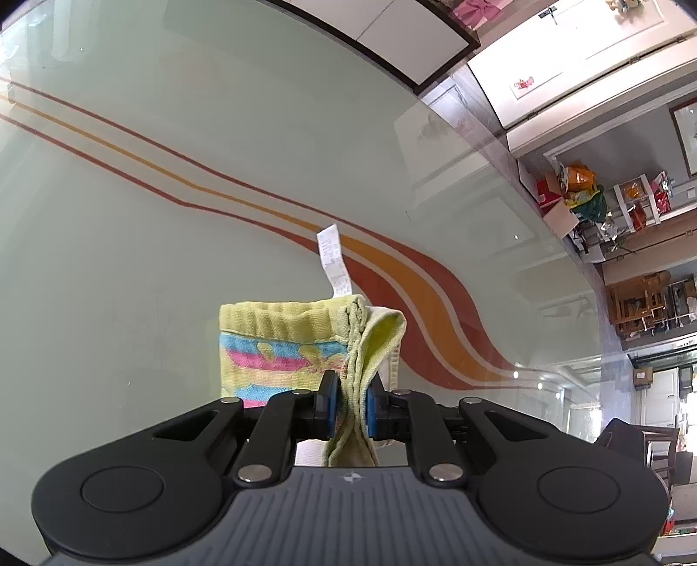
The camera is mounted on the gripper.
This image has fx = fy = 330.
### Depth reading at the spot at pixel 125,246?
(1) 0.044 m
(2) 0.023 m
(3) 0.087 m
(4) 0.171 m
(4)

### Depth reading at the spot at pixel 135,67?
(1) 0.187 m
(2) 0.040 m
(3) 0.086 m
(1)

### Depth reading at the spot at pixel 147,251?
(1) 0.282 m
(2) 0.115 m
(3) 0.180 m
(3)

